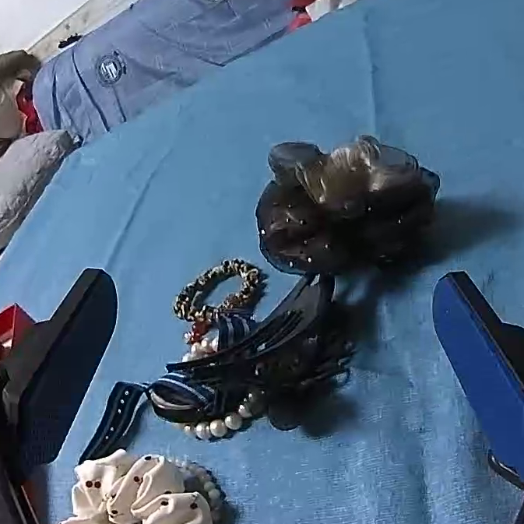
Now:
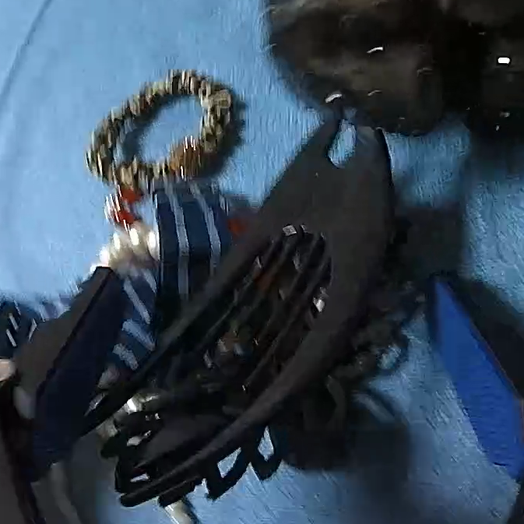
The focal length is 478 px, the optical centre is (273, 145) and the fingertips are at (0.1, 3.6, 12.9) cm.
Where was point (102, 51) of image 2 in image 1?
[176, 253]
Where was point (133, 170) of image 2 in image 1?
[203, 313]
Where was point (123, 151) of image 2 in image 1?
[195, 305]
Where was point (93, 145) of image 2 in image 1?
[178, 302]
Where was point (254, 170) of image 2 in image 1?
[268, 307]
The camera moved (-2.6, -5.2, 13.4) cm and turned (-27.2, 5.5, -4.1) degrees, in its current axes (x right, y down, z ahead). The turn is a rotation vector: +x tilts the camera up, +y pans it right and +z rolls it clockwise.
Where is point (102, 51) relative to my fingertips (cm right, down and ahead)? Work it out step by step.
Same point in image 1: (176, 253)
Lens distortion: too large to triangulate
Estimated depth ≈ 24.5 cm
Right of the camera ≈ -9.3 cm
Down from the camera ≈ -5.1 cm
From the fingertips = (right, down, depth) - fingertips = (-9.3, -5.1, 24.5) - (0.1, 3.6, 12.9) = (-9.4, -8.7, 11.6) cm
Would closing now pinch that exact spot? no
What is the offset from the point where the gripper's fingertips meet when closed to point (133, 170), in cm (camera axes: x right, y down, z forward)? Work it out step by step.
Same point in image 1: (203, 313)
Lens distortion: too large to triangulate
Estimated depth ≈ 17.9 cm
Right of the camera ≈ -5.4 cm
Down from the camera ≈ 1.0 cm
From the fingertips = (right, down, depth) - fingertips = (-5.4, 1.0, 17.9) - (0.1, 3.6, 12.9) = (-5.5, -2.6, 5.0) cm
Would closing now pinch that exact spot? no
